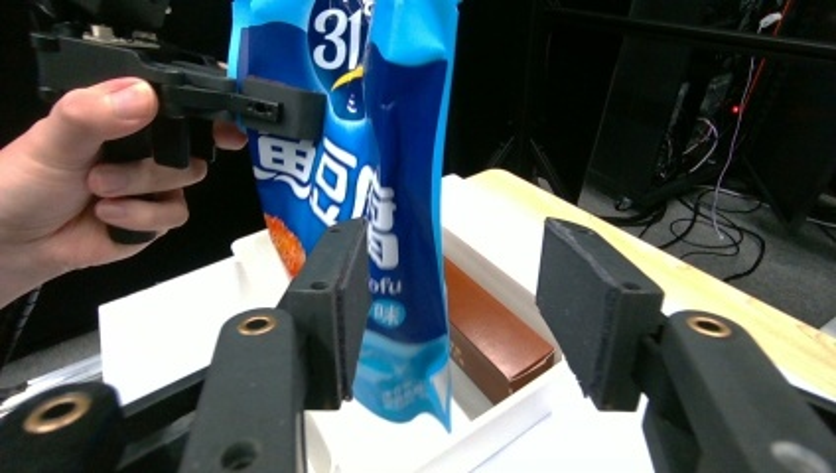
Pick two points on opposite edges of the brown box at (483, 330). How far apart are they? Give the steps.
Actual span ≈ 6.4 cm
Endpoints: (457, 361), (504, 306)
Apparent span = √((504 - 457)² + (361 - 306)²) = 72 px
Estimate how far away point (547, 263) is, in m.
0.104
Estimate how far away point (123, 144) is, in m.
0.214
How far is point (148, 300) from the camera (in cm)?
48.9
